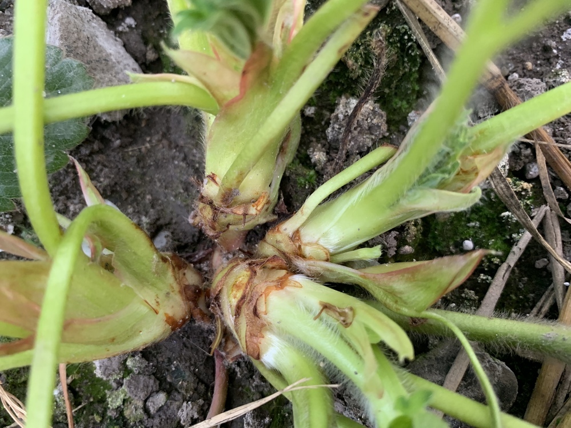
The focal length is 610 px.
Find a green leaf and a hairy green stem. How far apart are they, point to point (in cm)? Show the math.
Green leaf: at (403, 279), depth ≈ 13.3 cm
Hairy green stem: at (295, 99), depth ≈ 12.8 cm
Gap across the image ≈ 4.5 cm
Depth gap = 13.3 − 12.8 = 0.5 cm
Total distance = √(gap across the image² + depth gap²) = √(4.5² + 0.5²) = 4.5 cm
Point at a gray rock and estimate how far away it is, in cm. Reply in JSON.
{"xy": [470, 380], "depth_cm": 17.4}
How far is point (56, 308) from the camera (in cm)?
10.8
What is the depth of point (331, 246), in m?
0.151
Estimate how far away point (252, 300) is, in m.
0.149
